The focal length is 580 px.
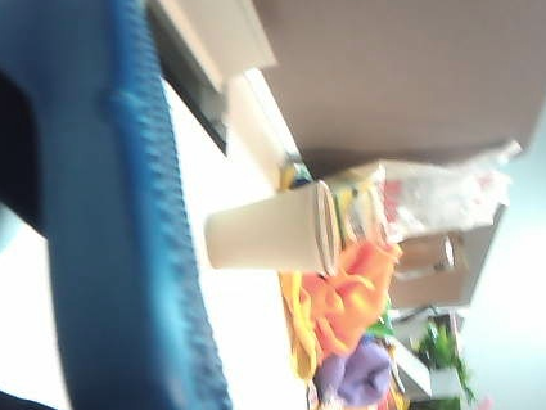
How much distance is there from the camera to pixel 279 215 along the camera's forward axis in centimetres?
46.2

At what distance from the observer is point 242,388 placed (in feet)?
1.71

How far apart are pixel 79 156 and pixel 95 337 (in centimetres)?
4.7

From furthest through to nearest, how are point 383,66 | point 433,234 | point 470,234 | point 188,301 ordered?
point 470,234
point 433,234
point 383,66
point 188,301

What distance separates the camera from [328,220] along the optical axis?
0.51m

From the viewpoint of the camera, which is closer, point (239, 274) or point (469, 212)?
point (239, 274)

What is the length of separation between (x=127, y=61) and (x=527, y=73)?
612 mm

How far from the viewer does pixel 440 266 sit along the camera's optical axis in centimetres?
94.0

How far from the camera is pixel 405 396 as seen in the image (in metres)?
1.32

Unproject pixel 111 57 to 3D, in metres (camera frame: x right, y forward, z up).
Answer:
(-0.044, 0.155, 0.040)

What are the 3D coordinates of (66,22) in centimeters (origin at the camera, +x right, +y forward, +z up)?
(-5.9, 16.5, 5.2)

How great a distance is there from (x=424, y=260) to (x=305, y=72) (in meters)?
0.43

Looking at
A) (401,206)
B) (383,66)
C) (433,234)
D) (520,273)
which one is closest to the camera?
(383,66)

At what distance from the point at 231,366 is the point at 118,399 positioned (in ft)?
1.34

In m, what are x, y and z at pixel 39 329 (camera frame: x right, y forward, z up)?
(-0.102, 0.249, -0.055)

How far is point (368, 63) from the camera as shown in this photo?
63.7cm

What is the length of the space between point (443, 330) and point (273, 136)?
947 mm

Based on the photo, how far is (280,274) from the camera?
2.378 ft

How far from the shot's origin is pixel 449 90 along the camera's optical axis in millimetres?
697

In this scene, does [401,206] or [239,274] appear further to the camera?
[401,206]

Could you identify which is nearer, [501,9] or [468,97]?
[501,9]

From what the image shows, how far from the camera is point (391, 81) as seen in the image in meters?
0.67

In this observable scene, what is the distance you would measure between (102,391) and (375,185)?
2.313 ft
